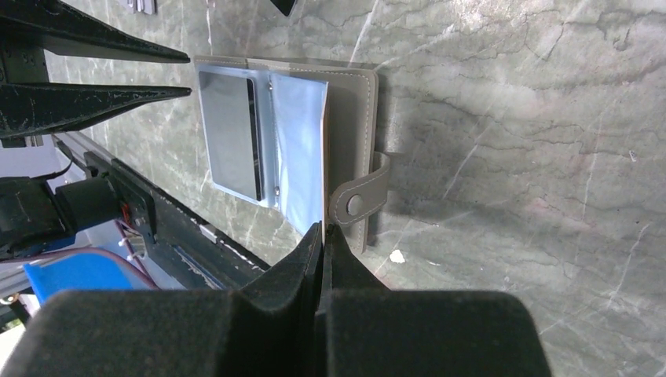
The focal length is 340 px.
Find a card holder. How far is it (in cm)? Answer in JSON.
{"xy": [354, 169], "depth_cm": 18.5}
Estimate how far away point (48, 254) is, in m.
0.40
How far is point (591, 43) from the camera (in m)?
0.11
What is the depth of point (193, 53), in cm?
26.1
